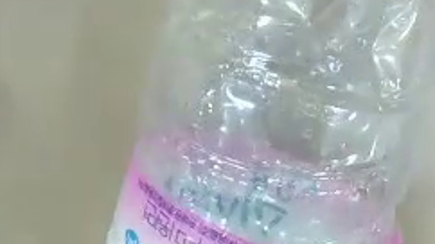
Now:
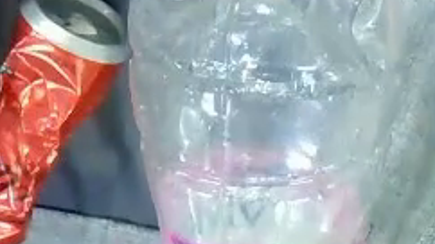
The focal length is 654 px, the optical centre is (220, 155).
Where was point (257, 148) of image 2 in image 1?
moved
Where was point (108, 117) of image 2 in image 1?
out of view
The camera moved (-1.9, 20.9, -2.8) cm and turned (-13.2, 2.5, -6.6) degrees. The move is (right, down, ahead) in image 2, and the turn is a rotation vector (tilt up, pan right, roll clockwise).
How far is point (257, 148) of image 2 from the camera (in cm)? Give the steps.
Same point in image 1: it moved, so can't triangulate
Depth by eye ≈ 10.3 cm
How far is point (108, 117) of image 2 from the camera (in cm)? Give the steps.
Same point in image 1: out of view, so can't triangulate
Depth by eye ≈ 32.6 cm
